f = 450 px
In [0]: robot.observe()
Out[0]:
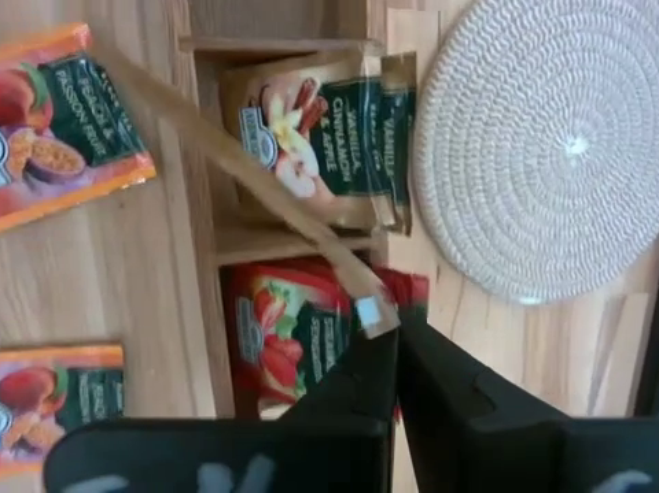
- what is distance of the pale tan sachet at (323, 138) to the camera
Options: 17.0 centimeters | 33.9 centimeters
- 17.0 centimeters
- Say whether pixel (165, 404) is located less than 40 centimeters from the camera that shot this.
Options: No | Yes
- Yes
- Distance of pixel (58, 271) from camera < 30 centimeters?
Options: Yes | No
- Yes
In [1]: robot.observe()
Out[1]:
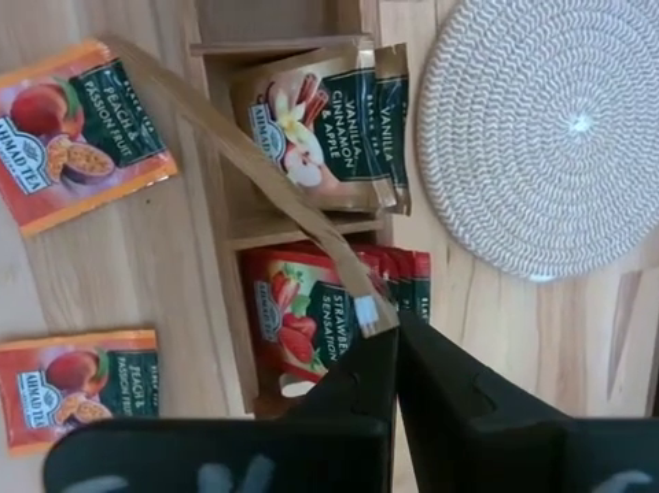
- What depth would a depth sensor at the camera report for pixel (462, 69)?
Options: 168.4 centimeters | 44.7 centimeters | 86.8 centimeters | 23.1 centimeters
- 23.1 centimeters
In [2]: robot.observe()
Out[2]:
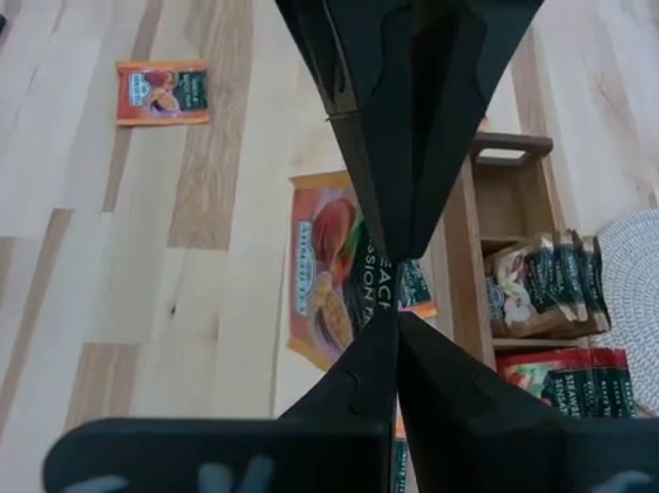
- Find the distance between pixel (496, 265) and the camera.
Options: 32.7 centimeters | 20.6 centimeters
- 32.7 centimeters
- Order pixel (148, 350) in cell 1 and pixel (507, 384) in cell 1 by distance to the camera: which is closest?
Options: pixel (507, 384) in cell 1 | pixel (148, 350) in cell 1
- pixel (507, 384) in cell 1
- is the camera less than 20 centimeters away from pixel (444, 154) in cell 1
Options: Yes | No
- No
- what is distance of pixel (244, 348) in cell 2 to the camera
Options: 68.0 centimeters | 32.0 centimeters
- 32.0 centimeters
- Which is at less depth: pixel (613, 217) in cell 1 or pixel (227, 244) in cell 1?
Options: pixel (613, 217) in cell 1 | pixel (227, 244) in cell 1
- pixel (227, 244) in cell 1
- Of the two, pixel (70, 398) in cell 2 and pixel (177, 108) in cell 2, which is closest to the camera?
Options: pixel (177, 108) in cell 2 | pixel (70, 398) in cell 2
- pixel (70, 398) in cell 2
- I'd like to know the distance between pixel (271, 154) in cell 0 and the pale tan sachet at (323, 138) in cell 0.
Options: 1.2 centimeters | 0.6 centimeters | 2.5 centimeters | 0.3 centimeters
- 2.5 centimeters
